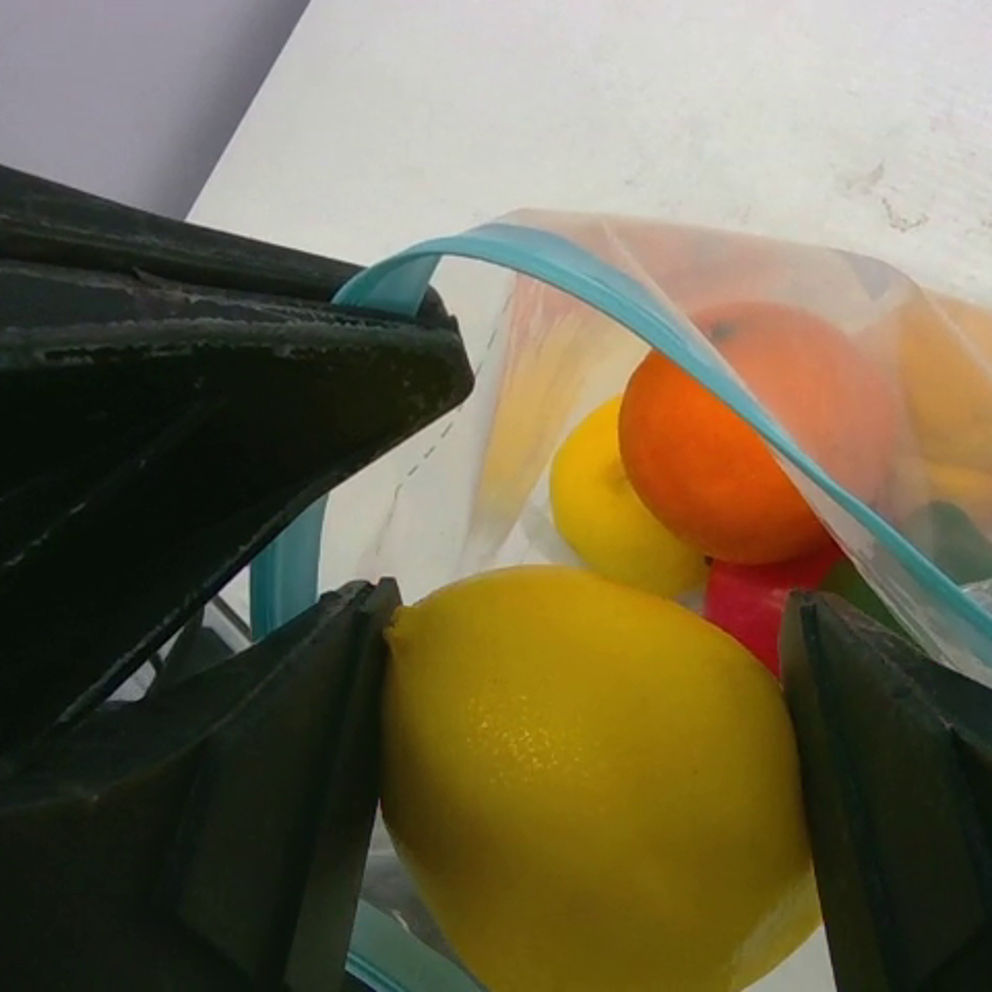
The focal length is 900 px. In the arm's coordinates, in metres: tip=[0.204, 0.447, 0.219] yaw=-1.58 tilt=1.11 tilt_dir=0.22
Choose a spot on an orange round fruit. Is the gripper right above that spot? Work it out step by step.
Orange round fruit: at (716, 490)
Going straight down, the gripper lands at: (591, 604)
Error right in the picture ≈ -0.005 m (as if seen from straight overhead; perspective puts the point's pixel right of the landing spot)
Error up in the picture ≈ 0.034 m
Picture right, in the arm's axes = (cos(yaw), sin(yaw)) = (cos(-1.58), sin(-1.58)) = (-0.009, -1.000)
Picture up, in the arm's axes = (-sin(yaw), cos(yaw)) = (1.000, -0.009)
Move = error right × picture right + error up × picture up = -0.005 × (-0.009, -1.000) + 0.034 × (1.000, -0.009) = (0.034, 0.005) m
Target = tip + move = (0.204, 0.447) + (0.034, 0.005) = (0.238, 0.452) m
Length of the move = √(0.034² + 0.005²) = 0.034 m
Lined up (within 0.02 m)? 0.034 ≥ 0.02, so no
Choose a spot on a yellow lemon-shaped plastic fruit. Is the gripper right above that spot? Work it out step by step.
Yellow lemon-shaped plastic fruit: at (587, 786)
Going straight down, the gripper lands at: (591, 604)
Error right in the picture ≈ 0.013 m
Error up in the picture ≈ -0.025 m
Picture right, in the arm's axes = (cos(yaw), sin(yaw)) = (cos(-1.58), sin(-1.58)) = (-0.009, -1.000)
Picture up, in the arm's axes = (-sin(yaw), cos(yaw)) = (1.000, -0.009)
Move = error right × picture right + error up × picture up = 0.013 × (-0.009, -1.000) + (-0.025) × (1.000, -0.009) = (-0.025, -0.013) m
Target = tip + move = (0.204, 0.447) + (-0.025, -0.013) = (0.179, 0.434) m
Length of the move = √((-0.025)² + (-0.013)²) = 0.028 m
Lined up (within 0.02 m)? 0.028 ≥ 0.02, so no
